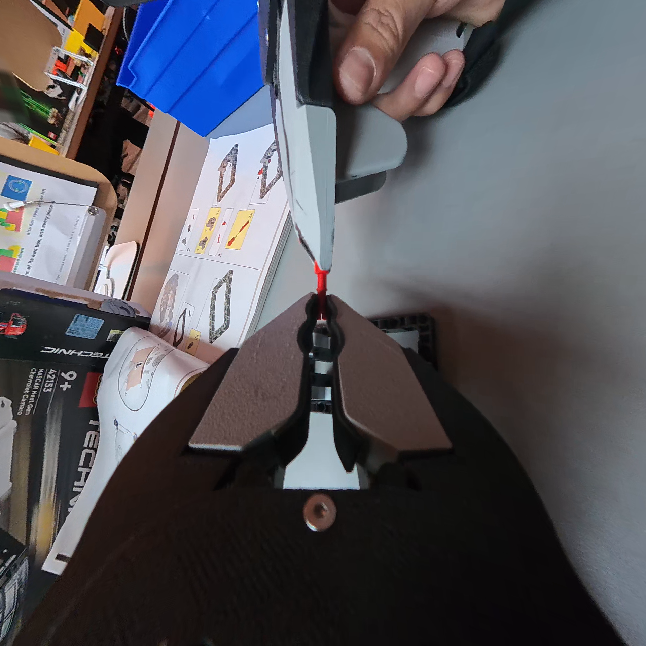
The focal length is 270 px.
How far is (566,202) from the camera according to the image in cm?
12.4

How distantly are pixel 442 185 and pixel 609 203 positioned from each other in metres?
0.075

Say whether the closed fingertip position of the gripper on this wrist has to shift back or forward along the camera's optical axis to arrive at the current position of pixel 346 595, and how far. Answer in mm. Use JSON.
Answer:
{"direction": "back", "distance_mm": 112}

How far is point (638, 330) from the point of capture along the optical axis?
10.2cm

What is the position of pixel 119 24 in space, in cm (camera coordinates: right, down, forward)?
(-103.7, -152.4, 138.2)

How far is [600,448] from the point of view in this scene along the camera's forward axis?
0.331 feet

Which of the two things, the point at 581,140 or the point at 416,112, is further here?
the point at 416,112

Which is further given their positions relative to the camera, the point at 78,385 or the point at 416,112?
the point at 78,385

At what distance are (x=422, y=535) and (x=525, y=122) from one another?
191 mm

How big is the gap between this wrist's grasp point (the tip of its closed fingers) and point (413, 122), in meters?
0.137

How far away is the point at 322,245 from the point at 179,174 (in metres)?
0.412

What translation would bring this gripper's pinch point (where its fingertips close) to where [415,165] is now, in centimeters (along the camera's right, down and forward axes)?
(6.0, -8.6, 2.1)

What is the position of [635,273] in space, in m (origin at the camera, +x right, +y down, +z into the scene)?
(0.122, -0.019, 0.106)

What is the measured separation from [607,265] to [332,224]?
114mm

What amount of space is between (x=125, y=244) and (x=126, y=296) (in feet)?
0.379

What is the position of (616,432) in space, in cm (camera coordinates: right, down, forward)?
(10.8, 4.0, 9.9)

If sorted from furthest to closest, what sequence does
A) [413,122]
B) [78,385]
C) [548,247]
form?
1. [78,385]
2. [413,122]
3. [548,247]

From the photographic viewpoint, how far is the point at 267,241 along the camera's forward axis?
0.238 metres

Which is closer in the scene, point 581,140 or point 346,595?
point 346,595

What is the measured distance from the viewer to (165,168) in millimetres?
463

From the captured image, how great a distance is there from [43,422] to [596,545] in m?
0.429

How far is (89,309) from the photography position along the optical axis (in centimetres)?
29.2

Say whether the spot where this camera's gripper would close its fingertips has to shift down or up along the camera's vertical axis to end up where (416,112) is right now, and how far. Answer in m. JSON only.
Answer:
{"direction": "up", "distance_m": 0.108}

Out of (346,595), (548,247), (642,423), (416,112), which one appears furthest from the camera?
(416,112)

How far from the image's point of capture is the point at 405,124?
185 mm

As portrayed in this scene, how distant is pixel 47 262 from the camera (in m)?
0.352

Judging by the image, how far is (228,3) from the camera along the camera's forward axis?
9.56 inches
